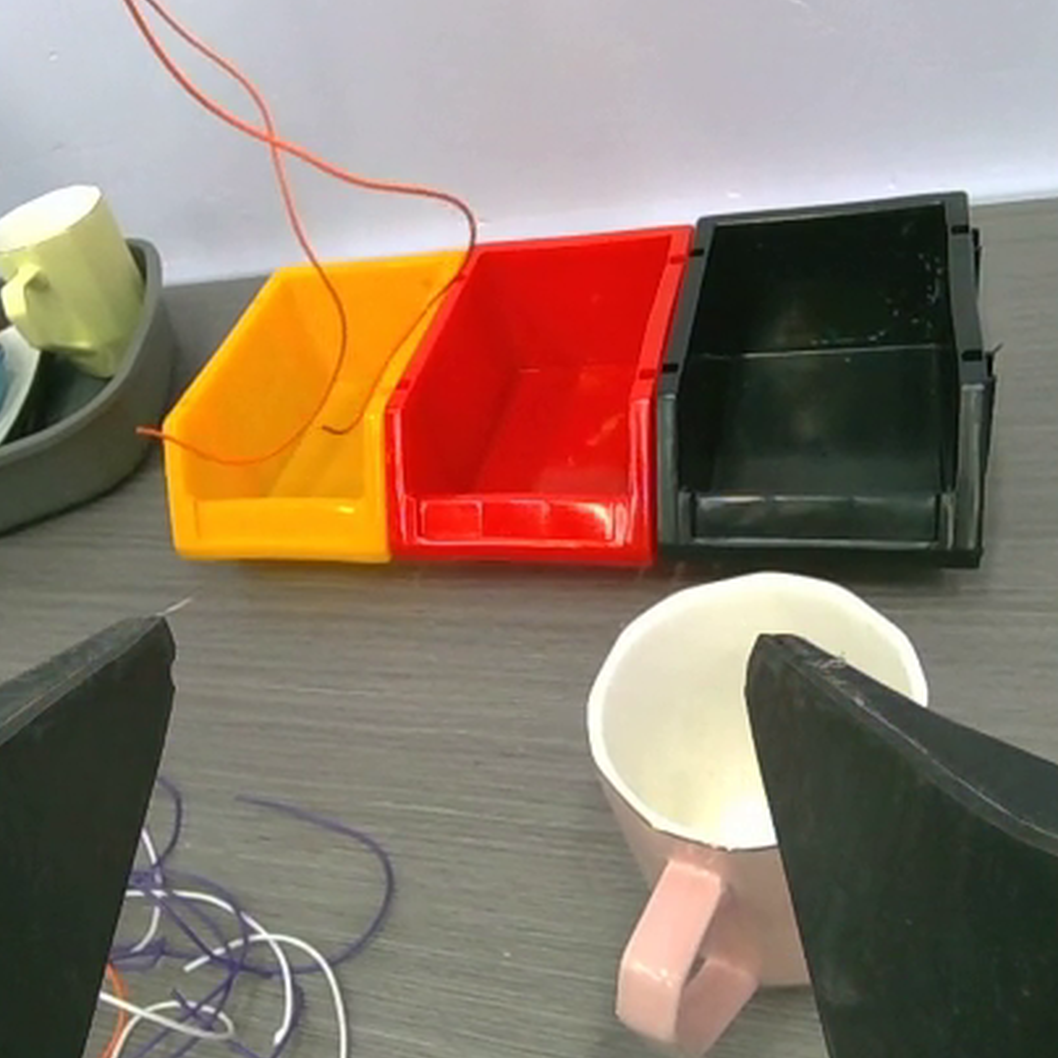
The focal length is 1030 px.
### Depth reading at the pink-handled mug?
237mm

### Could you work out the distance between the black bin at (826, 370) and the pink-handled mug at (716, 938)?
347mm

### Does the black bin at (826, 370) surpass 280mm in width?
Nope

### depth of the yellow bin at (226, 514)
494mm

